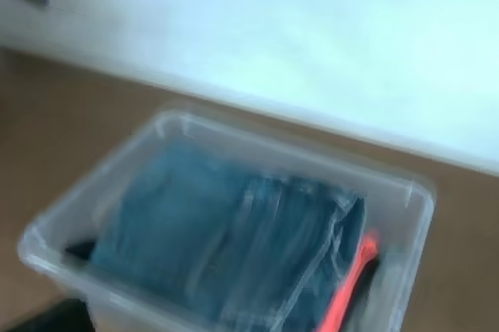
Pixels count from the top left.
[request] What would you say the width of the denim is?
[reply] 27.7 centimetres.
[request] How far is the container located at x=397, y=193 away from the denim located at x=230, y=236?
[reply] 21.3 centimetres.
[request] Give the depth of the container relative to the camera.
[reply] 54.8 centimetres.
